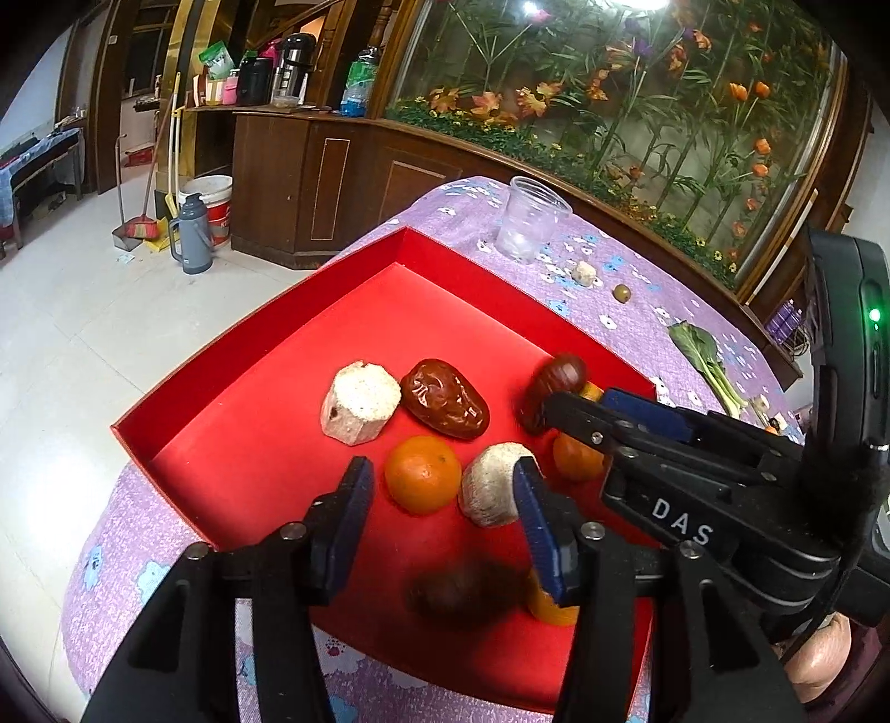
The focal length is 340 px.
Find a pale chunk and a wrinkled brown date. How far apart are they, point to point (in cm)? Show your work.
Pale chunk: pixel (362, 397), depth ~ 14.5 cm
Wrinkled brown date: pixel (437, 392), depth ~ 16.0 cm
Difference across the image ~ 3.2 cm
Depth difference = 16.0 - 14.5 = 1.5 cm
Distance = sqrt(difference across the image**2 + depth difference**2) = sqrt(3.2**2 + 1.5**2) = 3.5 cm
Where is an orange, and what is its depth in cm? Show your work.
Location: (421, 473)
Edge pixels: (406, 440), (440, 508)
Size in the image = sqrt((440 - 406)**2 + (508 - 440)**2) = 76 px
Physical size ~ 3.1 cm
Depth = focal length * physical size / size in the image = 340 * 3.1 / 76 = 13.9 cm
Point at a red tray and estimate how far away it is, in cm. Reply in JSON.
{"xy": [227, 437], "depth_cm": 12.9}
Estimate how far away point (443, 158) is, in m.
1.118
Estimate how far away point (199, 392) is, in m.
0.124
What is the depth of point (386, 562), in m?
0.124
